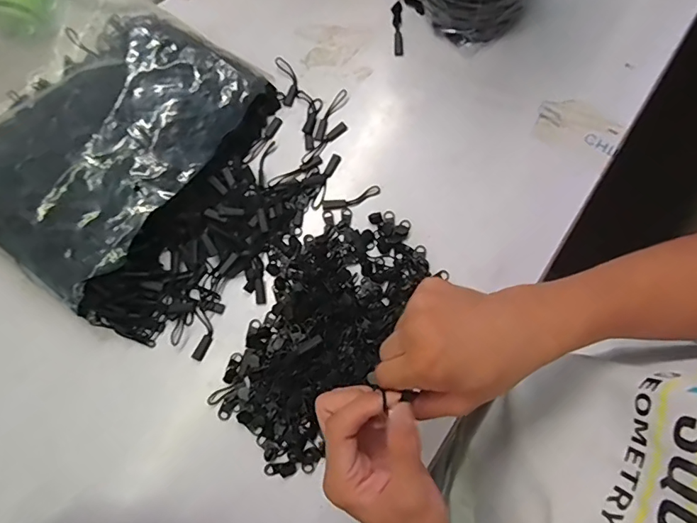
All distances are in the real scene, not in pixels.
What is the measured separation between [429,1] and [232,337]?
15.37 inches

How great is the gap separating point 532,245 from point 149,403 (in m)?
0.414

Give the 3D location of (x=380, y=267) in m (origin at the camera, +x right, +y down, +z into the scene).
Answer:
(0.031, 0.005, 0.444)

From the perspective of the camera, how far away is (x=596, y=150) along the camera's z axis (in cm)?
45.8

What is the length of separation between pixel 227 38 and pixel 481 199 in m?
0.329

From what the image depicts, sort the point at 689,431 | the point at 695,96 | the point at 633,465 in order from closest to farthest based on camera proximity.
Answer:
the point at 689,431 < the point at 633,465 < the point at 695,96

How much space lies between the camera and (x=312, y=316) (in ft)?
1.396

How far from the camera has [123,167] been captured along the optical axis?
0.405 m

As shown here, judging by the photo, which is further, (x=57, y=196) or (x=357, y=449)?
(x=57, y=196)

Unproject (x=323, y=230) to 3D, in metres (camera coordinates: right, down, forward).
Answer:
(-0.024, -0.030, 0.454)

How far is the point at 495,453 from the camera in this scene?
400 millimetres

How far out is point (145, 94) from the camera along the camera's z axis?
1.330 ft

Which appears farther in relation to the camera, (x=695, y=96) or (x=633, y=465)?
(x=695, y=96)

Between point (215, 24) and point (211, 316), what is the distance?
1.065ft

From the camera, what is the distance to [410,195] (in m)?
0.459

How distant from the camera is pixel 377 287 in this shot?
438mm

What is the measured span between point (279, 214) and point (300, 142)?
84 millimetres

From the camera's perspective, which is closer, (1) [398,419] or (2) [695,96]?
(1) [398,419]

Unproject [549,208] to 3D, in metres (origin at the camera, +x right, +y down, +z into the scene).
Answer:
(0.206, -0.054, 0.461)

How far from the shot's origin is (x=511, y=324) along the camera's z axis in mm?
287

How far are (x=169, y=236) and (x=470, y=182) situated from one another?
300 mm

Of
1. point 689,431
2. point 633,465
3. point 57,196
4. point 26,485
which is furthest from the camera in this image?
point 26,485

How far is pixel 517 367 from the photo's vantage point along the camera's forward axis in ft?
0.939
